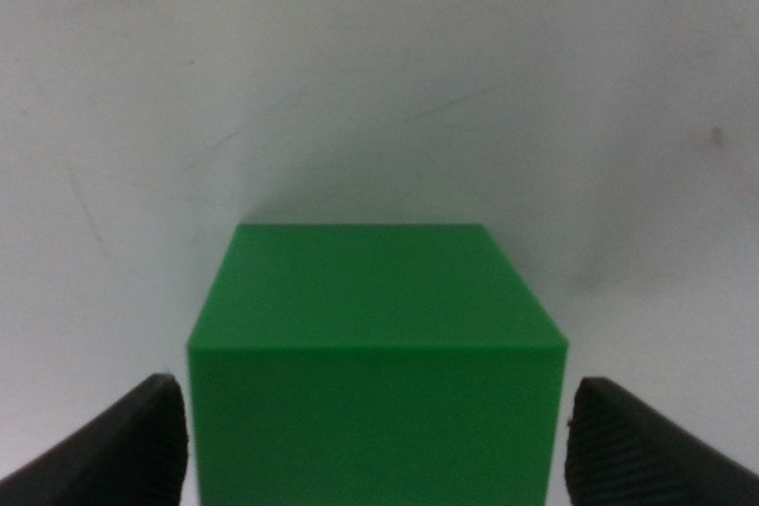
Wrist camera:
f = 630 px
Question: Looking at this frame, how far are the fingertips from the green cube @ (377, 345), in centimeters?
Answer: around 2.9 centimeters

